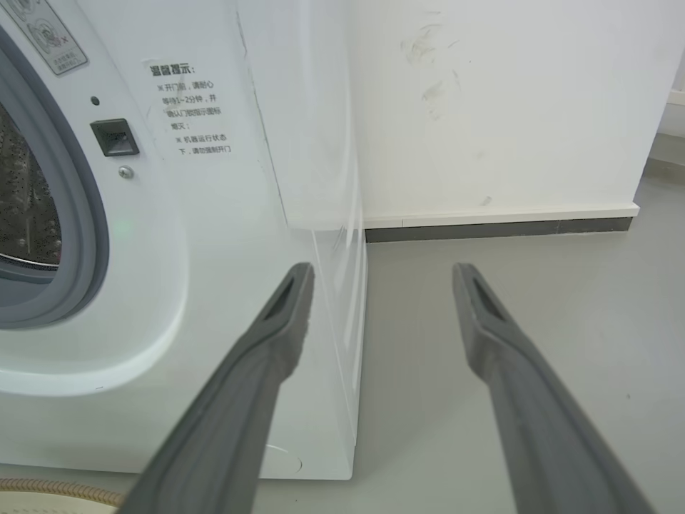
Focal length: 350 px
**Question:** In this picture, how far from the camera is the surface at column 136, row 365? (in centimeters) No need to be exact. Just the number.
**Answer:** 35

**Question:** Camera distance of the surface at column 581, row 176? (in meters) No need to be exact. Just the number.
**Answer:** 0.76

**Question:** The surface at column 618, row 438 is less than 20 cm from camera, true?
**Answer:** Nope

